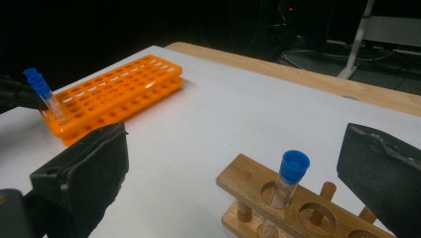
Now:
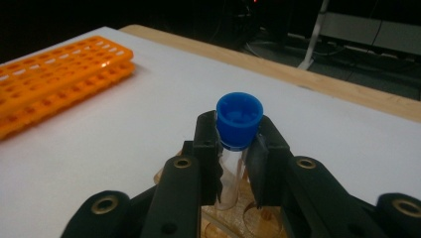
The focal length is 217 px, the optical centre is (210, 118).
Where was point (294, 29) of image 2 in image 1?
[333, 35]
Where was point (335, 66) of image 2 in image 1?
[382, 73]
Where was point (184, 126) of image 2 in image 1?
[231, 136]
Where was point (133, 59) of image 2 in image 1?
[182, 75]
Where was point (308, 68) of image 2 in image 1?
[350, 76]
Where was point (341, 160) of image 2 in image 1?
hidden
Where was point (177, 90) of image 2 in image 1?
[221, 102]
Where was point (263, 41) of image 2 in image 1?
[300, 49]
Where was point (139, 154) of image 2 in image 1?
[191, 160]
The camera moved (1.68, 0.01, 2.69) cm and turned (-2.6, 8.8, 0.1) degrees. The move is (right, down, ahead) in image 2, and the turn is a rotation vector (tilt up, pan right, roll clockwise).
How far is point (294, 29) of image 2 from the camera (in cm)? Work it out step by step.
Same point in image 1: (333, 35)
Lens distortion: small
Corrected for the turn = (333, 35) rotated by (2.6, -8.8, -0.1) degrees = (294, 30)
Disparity in y = 30 − 29 = 1 px, too small to triangulate
Estimated depth ≈ 199.0 cm
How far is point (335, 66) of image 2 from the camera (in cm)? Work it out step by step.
Same point in image 1: (382, 73)
Lens distortion: small
Corrected for the turn = (382, 73) rotated by (2.6, -8.8, -0.1) degrees = (335, 67)
Disparity in y = 67 − 66 = 1 px, too small to triangulate
Estimated depth ≈ 166.8 cm
